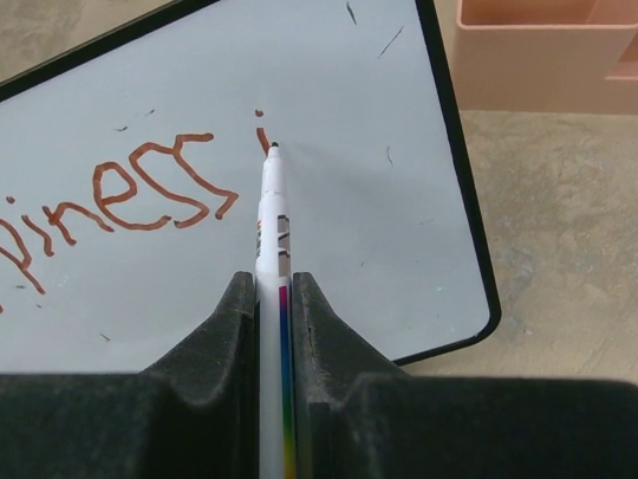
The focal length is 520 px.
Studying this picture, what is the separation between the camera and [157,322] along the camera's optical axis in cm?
24.8

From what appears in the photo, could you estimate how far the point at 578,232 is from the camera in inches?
12.29

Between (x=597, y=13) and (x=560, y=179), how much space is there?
9.7 centimetres

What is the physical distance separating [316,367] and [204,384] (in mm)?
18

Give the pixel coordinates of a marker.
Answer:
(272, 222)

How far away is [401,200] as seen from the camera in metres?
0.216

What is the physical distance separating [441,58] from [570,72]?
148 mm

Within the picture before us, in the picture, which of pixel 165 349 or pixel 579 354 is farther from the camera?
pixel 579 354

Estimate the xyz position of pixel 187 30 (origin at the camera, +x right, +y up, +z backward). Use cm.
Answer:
(-4.4, 7.0, -16.8)

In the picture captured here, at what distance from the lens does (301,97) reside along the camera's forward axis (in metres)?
0.185

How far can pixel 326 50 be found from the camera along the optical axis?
17.6 cm

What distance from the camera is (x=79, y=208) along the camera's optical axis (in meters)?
0.205

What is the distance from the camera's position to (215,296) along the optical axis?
24.1 centimetres

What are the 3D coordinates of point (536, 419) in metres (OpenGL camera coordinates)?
(0.014, -0.012, -0.034)

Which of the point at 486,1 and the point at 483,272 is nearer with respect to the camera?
the point at 483,272

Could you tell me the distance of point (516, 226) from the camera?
319mm

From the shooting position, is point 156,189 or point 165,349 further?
point 165,349

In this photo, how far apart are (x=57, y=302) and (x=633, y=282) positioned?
0.309 m
